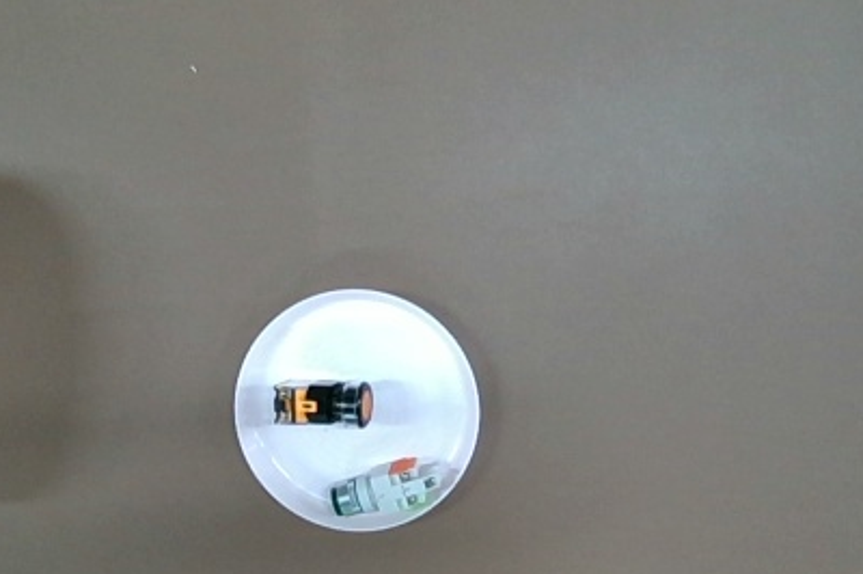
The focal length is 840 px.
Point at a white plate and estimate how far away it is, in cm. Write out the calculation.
Position in the image: (344, 335)
Edges: (236, 410), (477, 410)
Apparent size = 477 - 236 = 241 px
Physical size: about 18.2 cm
Depth = focal length * physical size / apparent size = 840 * 18.2 / 241 = 63.4 cm
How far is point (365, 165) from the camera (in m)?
0.616
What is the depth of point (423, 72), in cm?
60.5
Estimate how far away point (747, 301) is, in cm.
61.8
